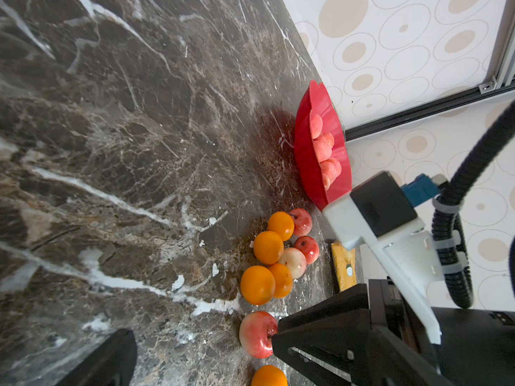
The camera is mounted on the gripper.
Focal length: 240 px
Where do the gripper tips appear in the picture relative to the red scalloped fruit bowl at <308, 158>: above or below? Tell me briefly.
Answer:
In the picture, the gripper tips are below the red scalloped fruit bowl at <308, 158>.
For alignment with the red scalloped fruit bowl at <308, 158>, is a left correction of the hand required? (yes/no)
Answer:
No.
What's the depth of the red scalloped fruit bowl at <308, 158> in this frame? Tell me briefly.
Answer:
It's about 13.8 inches away.
